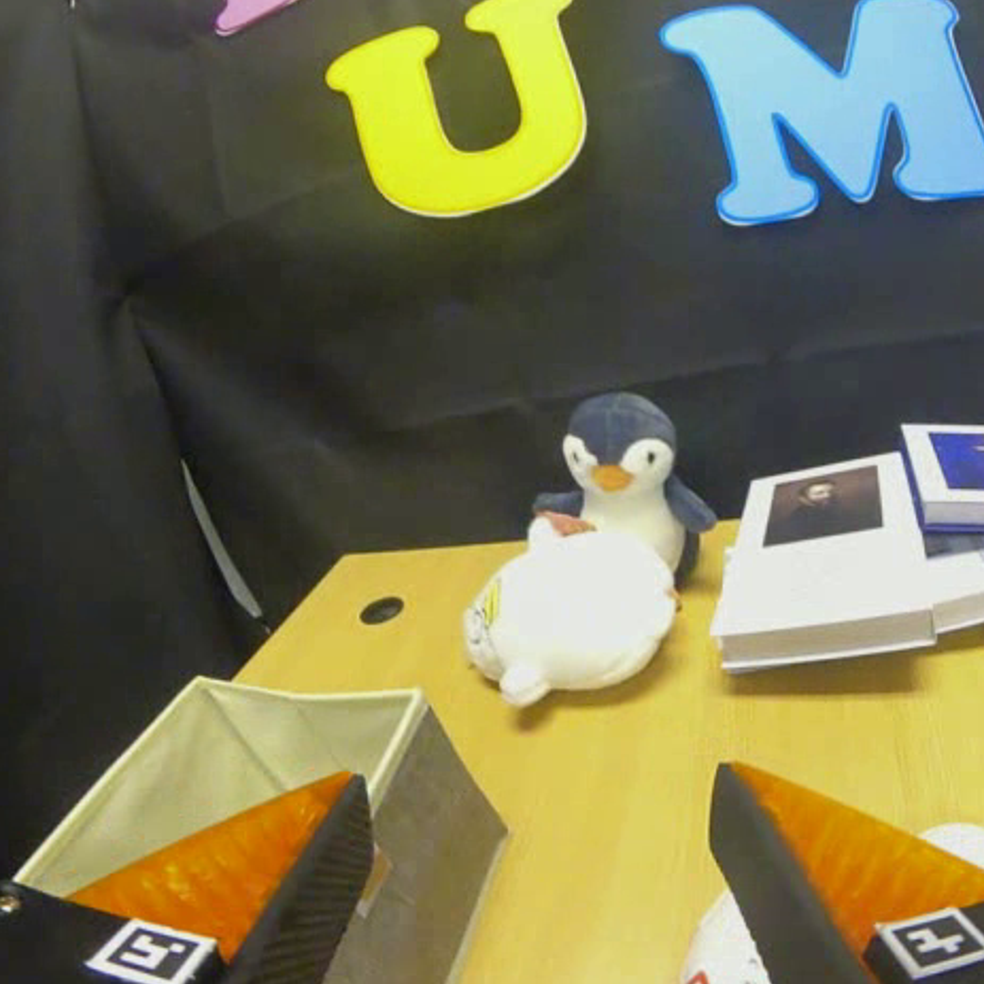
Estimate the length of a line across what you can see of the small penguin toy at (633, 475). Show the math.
True size ≈ 16.2 cm
Endpoints: (563, 441), (716, 516)
Size in the image = √((716 - 563)² + (516 - 441)²) = 170 px
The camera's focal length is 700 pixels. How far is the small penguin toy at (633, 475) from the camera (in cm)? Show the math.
Distance from the camera = focal length × true size / size in the image = 700 × 16.2 / 170 = 66.7 cm
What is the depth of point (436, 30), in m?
0.655
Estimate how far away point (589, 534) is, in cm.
60.0
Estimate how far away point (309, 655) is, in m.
0.792
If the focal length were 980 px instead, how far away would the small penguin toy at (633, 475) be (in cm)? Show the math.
Distance from the camera = focal length × true size / size in the image = 980 × 16.2 / 170 = 93.4 cm
